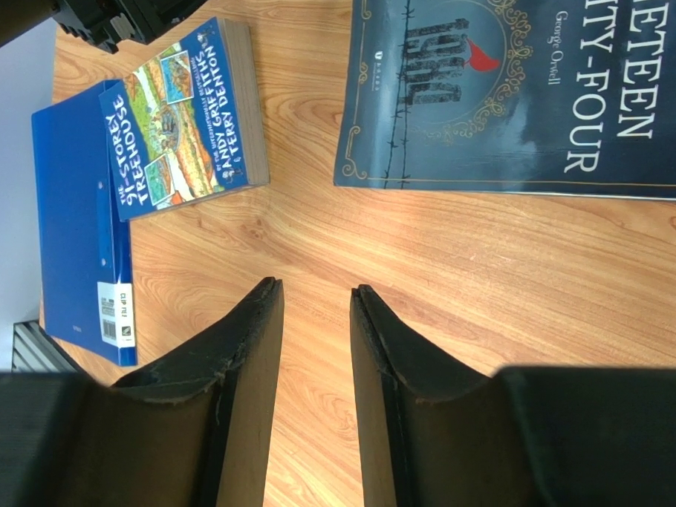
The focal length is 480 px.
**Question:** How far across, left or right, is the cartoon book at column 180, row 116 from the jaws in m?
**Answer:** Left: 0.115 m

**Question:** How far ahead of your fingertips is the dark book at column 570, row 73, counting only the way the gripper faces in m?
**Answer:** 0.122 m

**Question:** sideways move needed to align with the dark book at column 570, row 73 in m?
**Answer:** Right: 0.122 m

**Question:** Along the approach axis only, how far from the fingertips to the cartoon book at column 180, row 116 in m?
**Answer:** 0.261 m

